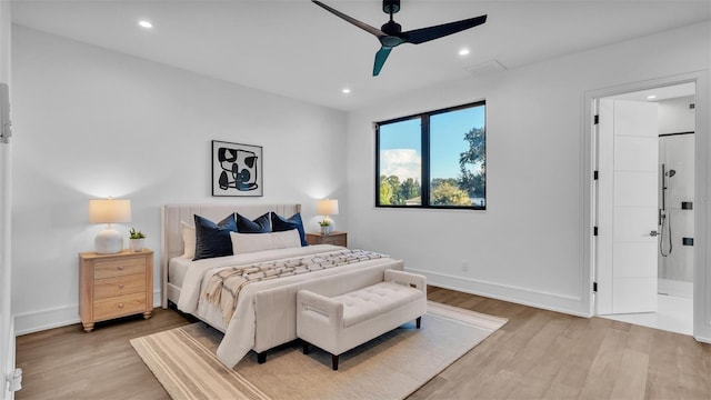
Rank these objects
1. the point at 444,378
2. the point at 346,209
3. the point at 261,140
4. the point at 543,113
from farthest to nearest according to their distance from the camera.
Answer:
the point at 346,209 > the point at 261,140 > the point at 543,113 > the point at 444,378

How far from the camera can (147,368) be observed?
101 inches

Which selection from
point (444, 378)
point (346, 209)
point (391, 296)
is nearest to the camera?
point (444, 378)

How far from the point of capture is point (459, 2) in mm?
2770

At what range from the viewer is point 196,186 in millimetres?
4340

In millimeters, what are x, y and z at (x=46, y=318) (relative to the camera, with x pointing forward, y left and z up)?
(3273, 2954, -1130)

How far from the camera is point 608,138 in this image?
379cm

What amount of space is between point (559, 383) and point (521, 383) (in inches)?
10.3

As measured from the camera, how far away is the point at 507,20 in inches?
120

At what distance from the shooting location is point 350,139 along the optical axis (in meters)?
6.24

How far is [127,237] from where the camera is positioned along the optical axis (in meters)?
3.76

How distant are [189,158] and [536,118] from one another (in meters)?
4.23

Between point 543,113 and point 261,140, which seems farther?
point 261,140

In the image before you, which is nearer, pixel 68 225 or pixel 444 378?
pixel 444 378

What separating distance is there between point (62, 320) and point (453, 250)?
449 cm

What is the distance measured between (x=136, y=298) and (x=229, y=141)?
2186 mm

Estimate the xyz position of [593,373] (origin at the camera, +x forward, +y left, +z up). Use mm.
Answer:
(2512, -1746, -1274)

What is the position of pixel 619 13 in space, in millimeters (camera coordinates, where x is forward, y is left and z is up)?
(2936, -2259, 1593)

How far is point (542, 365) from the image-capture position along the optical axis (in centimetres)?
263

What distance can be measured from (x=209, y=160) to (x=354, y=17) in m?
2.61

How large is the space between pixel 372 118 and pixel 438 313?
3.42 metres

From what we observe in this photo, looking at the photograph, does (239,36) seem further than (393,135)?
No

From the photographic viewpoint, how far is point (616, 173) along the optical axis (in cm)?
384
